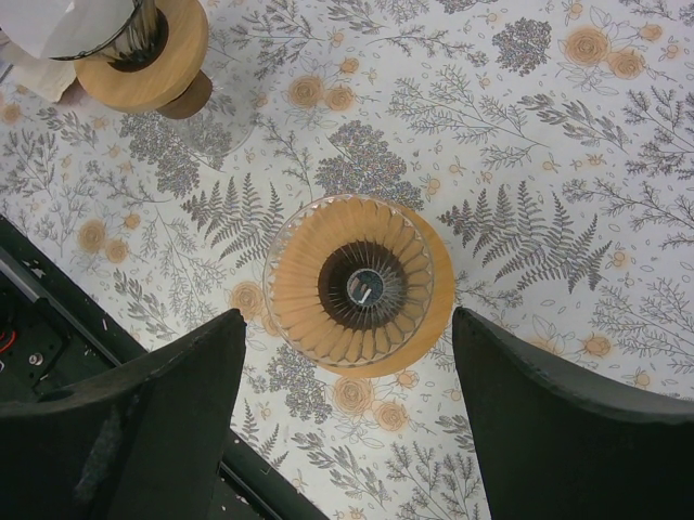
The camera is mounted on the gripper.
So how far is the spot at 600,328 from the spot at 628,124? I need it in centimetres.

19.6 centimetres

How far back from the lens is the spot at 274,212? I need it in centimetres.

45.7 centimetres

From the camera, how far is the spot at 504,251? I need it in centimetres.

40.5 centimetres

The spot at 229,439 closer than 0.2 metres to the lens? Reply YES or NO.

NO

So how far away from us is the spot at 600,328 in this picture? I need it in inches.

14.9 inches

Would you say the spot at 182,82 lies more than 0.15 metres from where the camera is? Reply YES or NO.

YES

